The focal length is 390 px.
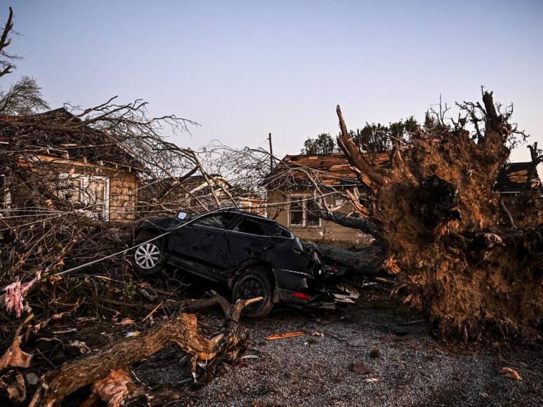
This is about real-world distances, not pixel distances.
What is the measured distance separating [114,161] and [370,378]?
5.95m

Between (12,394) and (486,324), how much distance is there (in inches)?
217

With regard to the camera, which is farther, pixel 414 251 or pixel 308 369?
pixel 414 251

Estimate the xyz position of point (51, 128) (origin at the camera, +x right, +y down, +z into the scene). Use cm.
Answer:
(-363, -123, 642)

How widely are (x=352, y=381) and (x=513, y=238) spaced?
311 cm

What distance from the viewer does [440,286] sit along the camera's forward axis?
5332 millimetres

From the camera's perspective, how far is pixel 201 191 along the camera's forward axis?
7.70 metres

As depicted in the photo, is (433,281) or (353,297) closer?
(433,281)

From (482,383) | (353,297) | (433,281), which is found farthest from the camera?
(353,297)

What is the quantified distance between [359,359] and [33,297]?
4.45m

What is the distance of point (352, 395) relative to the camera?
144 inches

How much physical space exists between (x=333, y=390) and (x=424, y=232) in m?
2.84

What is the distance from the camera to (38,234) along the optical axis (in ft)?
20.3

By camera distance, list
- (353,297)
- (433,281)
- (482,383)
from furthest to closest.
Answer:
(353,297)
(433,281)
(482,383)

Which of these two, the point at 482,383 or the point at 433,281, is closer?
the point at 482,383

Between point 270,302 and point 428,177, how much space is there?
2.91 m

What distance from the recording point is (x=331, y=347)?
201 inches

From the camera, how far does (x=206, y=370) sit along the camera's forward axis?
12.6ft

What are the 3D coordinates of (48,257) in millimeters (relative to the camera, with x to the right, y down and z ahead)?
(-3158, 760, 5504)

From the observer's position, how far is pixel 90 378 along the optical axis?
10.8ft

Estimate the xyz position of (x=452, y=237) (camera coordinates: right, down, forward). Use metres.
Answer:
(2.55, 0.48, 5.50)

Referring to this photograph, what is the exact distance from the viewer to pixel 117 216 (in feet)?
25.9

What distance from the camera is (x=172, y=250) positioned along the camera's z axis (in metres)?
6.85
